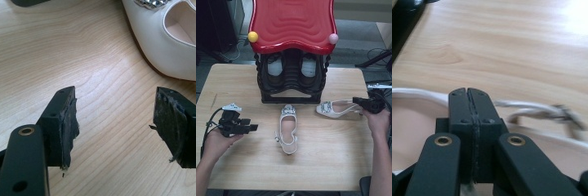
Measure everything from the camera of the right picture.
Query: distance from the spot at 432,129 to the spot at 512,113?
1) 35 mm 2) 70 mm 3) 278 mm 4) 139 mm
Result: 2) 70 mm
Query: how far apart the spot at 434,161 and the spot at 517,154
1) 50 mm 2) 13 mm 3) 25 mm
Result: 3) 25 mm
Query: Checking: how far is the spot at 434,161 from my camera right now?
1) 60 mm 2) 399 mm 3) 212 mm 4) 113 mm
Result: 1) 60 mm
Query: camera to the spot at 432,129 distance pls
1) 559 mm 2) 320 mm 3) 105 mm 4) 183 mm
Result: 4) 183 mm
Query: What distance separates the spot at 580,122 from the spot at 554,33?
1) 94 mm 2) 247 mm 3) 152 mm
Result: 1) 94 mm
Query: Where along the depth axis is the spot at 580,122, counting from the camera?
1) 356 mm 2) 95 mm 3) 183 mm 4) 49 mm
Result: 3) 183 mm
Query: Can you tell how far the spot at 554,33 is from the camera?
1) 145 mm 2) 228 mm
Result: 2) 228 mm
